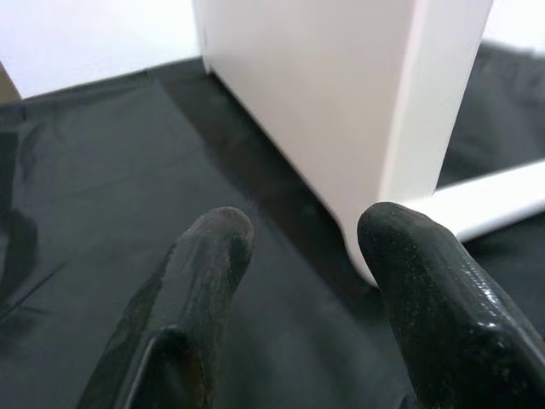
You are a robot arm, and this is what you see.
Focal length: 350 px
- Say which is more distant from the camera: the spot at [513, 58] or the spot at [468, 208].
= spot at [513, 58]
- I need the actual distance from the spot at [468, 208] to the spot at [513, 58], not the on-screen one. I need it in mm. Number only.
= 452
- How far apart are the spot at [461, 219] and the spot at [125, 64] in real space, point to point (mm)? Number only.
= 550
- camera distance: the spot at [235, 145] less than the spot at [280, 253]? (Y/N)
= N
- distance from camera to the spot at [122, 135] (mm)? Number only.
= 385
